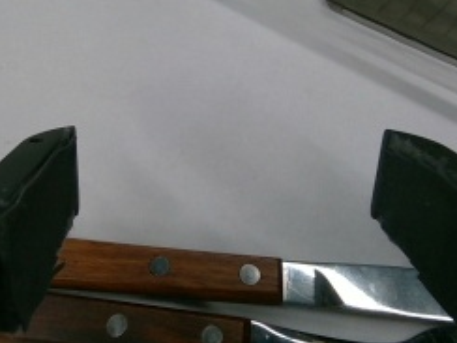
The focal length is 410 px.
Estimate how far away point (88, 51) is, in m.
0.199
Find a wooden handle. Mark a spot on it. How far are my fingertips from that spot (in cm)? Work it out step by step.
Where the fingertips would meet: pixel (217, 144), depth ~ 11.2 cm
Wooden handle: pixel (107, 267), depth ~ 12.2 cm
Forward = object depth - fingertip depth = 12.2 - 11.2 = 1.0 cm
Right of the fingertips ~ -3.2 cm
Down from the fingertips ~ 3.8 cm
Distance = sqrt(forward**2 + right**2 + down**2) = sqrt(1.0**2 + (-3.2)**2 + 3.8**2) = 5.1 cm
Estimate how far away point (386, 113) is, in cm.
16.2
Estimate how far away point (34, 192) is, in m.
0.071
